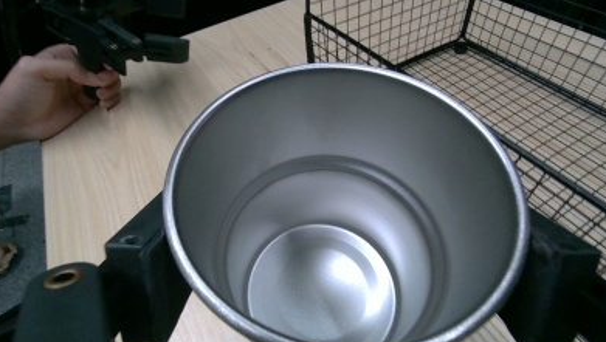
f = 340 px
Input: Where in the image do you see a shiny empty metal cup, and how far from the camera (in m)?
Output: (x=341, y=220), 0.12 metres
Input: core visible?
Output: No
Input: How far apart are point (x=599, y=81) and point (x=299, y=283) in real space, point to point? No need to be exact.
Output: 0.39 metres
